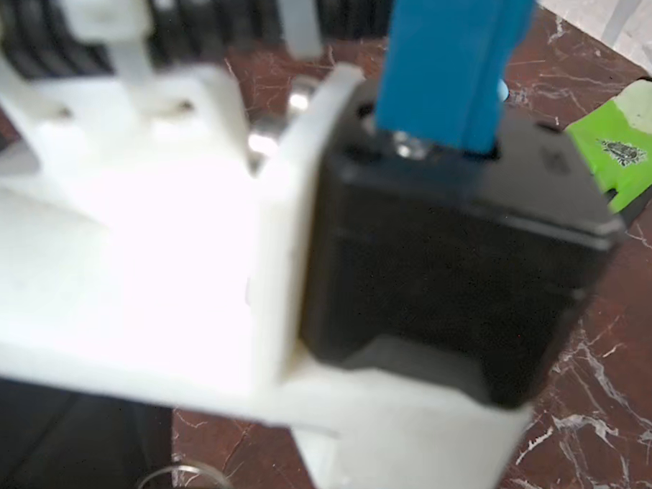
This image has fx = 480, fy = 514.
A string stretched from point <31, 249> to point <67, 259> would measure 0.5 cm.
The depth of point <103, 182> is 6.8 cm.
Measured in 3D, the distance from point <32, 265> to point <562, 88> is 54.6 cm.
